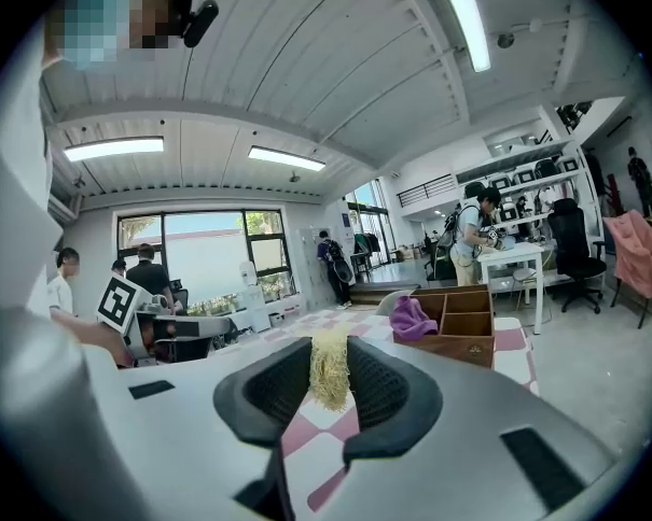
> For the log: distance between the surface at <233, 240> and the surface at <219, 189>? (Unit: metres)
1.12
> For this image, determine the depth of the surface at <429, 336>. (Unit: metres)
0.25
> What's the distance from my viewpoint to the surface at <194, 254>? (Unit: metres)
2.78
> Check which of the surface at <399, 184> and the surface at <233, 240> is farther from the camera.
surface at <399, 184>
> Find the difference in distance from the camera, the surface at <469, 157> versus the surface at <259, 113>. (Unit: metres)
1.71
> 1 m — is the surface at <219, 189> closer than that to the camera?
No
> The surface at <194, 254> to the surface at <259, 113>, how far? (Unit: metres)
2.80
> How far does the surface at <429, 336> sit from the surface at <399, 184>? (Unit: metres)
5.93
